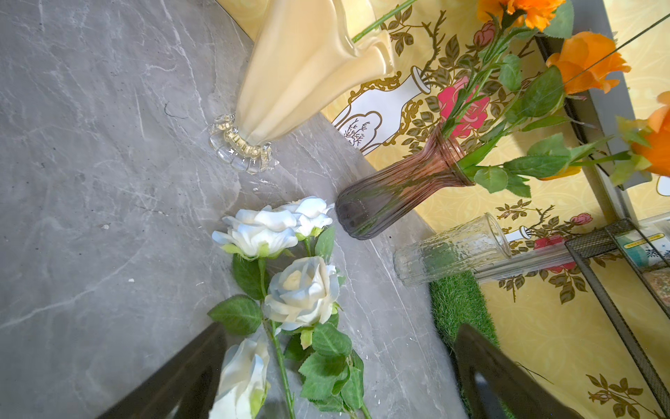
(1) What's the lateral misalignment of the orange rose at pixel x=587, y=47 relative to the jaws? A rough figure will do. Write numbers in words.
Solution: Eleven inches right
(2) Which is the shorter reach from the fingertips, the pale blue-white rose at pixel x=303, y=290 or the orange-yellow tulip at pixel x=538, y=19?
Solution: The pale blue-white rose
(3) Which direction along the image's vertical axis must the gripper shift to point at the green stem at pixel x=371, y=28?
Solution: Up
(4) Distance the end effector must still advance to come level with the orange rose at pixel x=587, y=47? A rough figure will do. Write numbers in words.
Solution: Ten inches
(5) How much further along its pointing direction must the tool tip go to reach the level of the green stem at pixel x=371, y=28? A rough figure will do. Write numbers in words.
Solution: Ten inches
